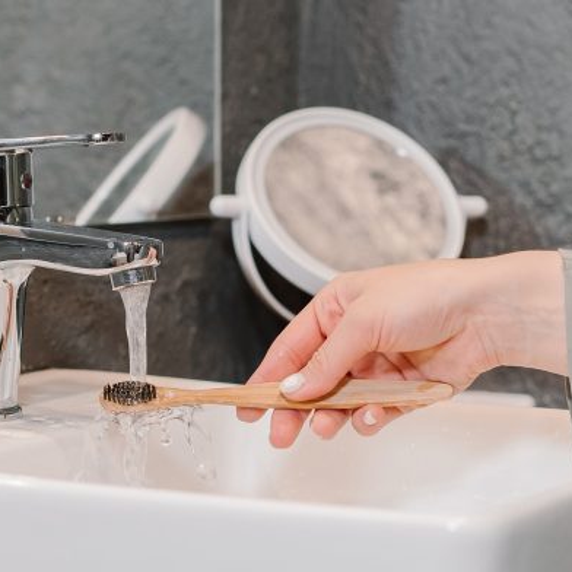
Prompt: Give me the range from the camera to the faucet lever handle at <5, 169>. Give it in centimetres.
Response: roughly 113.0 centimetres

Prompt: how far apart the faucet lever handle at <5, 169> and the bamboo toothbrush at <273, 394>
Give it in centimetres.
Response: roughly 19.0 centimetres

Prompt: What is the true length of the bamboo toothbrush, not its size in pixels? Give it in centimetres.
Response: roughly 18.6 centimetres

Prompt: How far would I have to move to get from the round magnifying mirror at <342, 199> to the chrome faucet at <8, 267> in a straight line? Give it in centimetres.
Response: roughly 37.2 centimetres

